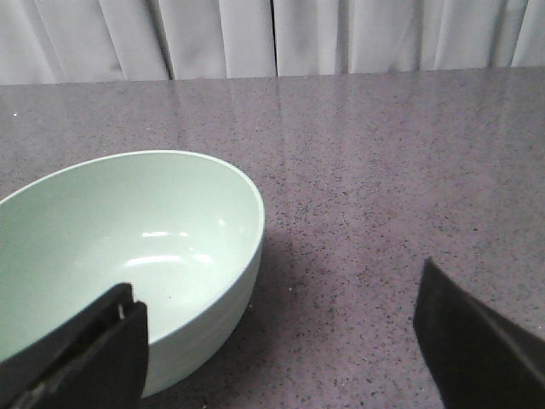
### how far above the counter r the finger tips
6.6 inches.

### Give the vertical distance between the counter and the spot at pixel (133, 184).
3.0 inches.

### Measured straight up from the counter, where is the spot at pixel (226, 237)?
1.7 inches.

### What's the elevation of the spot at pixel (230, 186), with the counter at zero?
3.4 inches.

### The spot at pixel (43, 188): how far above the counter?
3.7 inches.

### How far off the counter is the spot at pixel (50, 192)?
3.5 inches.

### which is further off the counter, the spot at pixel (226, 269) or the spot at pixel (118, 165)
The spot at pixel (118, 165).

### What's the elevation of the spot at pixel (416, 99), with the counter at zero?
0.0 inches.

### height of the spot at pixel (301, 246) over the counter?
0.0 inches.

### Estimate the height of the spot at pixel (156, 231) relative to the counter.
1.3 inches.

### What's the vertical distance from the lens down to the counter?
10.3 inches.

